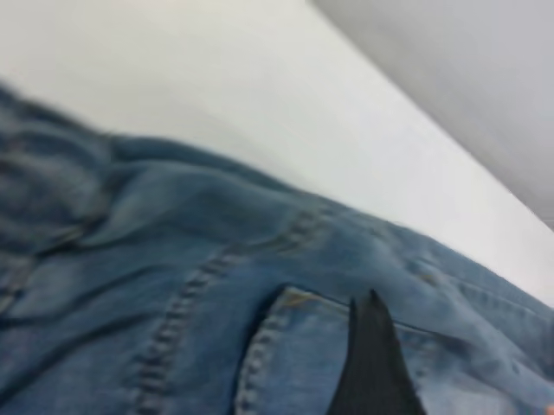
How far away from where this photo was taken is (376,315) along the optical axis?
0.117m

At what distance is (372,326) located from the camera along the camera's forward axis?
110 mm

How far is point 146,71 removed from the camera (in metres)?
0.189

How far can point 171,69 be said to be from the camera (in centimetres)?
19.7

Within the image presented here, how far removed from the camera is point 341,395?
0.285 feet

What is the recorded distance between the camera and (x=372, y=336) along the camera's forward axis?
0.105 m

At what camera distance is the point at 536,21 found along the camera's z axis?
0.301m
